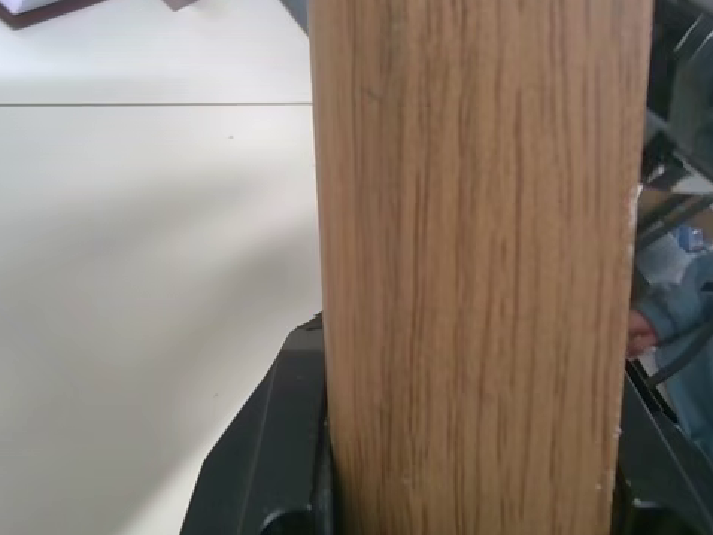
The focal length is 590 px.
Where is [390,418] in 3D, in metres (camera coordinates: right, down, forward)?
(0.003, 0.015, 0.060)

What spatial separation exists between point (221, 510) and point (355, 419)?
1.6 centimetres

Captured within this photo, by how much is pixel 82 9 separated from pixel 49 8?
0.103 feet

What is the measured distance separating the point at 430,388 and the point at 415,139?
25 millimetres

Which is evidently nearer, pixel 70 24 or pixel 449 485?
pixel 449 485

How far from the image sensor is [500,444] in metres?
0.06

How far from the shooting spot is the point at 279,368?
2.99 inches

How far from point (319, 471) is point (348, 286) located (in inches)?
0.76

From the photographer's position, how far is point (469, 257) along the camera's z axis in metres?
0.06

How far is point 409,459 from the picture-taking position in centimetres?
6.0

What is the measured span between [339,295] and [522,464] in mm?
26

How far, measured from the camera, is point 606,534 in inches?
2.35

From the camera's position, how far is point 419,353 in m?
0.06

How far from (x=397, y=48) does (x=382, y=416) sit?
3.7cm

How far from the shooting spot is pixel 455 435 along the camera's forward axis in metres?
0.06

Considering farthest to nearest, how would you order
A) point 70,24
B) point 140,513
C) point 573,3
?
point 70,24 → point 140,513 → point 573,3

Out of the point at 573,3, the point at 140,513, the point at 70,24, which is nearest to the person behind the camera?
the point at 573,3

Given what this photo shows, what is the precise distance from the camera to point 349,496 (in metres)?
0.06

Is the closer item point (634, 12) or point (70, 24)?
point (634, 12)

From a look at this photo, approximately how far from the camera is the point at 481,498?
0.06m

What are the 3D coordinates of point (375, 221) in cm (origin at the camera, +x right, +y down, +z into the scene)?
(0.2, -0.5, 5.9)

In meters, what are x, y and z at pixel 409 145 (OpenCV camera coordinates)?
(0.005, -0.012, 0.058)
